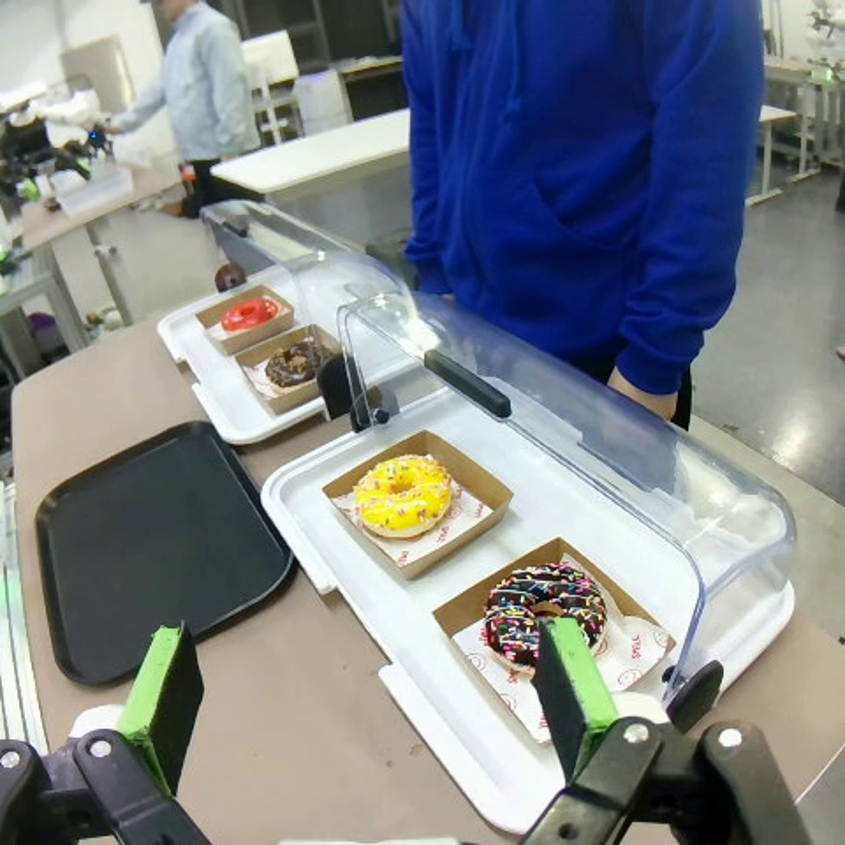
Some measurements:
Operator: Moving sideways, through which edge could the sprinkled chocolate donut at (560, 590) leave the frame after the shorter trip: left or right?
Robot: right
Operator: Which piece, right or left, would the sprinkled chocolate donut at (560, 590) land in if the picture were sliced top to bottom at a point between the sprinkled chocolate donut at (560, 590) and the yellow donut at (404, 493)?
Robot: right
